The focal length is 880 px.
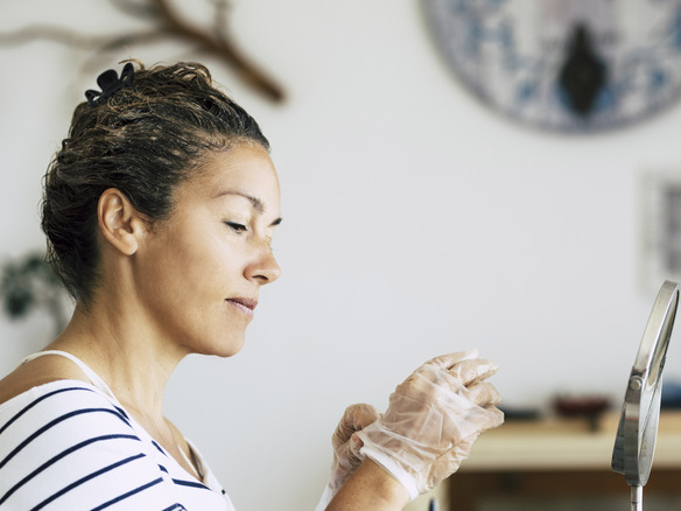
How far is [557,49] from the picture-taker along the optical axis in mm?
2481

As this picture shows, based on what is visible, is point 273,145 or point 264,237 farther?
point 273,145

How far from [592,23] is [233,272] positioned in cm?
182

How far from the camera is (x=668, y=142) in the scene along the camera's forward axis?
2.47 metres

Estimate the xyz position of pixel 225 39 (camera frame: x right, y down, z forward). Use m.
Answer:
(-0.34, -0.63, 2.57)

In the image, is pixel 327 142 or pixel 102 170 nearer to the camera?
pixel 102 170

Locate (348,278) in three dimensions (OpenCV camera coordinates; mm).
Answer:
(22, 65, 2521)

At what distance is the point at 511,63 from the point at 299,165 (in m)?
0.67

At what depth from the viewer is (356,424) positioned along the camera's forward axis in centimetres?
118

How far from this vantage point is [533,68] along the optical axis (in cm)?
249

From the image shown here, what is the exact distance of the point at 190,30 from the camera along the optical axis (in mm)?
2550

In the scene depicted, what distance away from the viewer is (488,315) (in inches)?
97.7

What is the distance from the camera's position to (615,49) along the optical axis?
2.47 metres

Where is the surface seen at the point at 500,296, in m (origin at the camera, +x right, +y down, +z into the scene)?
(0.46, 0.12, 2.49)

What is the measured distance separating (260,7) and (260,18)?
32mm

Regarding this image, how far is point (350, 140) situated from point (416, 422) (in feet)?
5.52

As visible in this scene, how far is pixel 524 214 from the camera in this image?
2.49 metres

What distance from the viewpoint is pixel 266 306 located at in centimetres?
252

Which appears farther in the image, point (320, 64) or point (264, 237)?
point (320, 64)

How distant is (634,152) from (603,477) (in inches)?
35.9

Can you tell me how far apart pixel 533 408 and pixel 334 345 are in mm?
583
